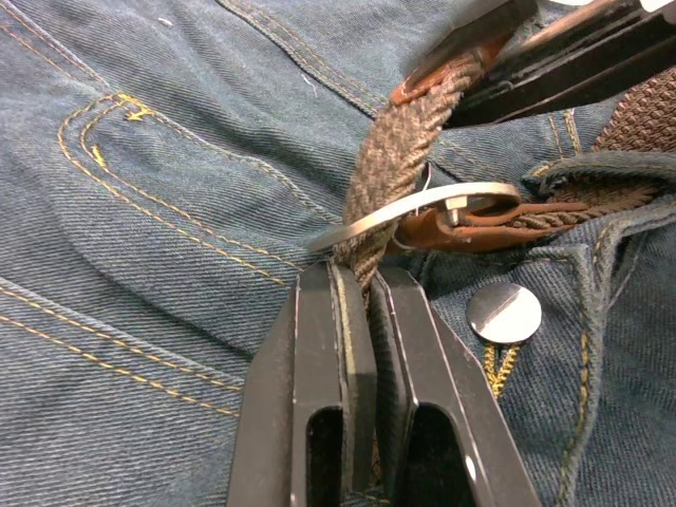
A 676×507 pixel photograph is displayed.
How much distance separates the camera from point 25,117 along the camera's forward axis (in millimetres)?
149

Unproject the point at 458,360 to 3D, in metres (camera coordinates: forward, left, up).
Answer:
(0.064, -0.019, -0.017)

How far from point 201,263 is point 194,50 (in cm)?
12.3

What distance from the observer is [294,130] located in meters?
0.155

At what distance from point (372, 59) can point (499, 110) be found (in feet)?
0.384

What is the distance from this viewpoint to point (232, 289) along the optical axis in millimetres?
108

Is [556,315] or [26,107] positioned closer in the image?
[556,315]

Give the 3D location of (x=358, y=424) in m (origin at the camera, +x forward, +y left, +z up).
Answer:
(0.063, -0.003, -0.026)

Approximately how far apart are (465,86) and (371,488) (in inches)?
3.27

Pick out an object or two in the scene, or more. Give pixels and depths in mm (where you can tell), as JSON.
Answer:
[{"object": "silver buckle", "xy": [423, 211]}, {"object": "metal button", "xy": [504, 313], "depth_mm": 91}]

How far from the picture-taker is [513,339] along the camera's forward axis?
0.087 m

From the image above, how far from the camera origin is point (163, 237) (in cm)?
11.6

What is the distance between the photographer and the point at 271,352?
6.5cm

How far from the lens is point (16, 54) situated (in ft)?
0.551

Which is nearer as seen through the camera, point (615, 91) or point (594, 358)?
point (594, 358)

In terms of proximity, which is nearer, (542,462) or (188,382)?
(542,462)

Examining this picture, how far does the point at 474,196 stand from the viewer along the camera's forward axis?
0.094 metres

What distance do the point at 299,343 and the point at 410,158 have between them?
44 millimetres
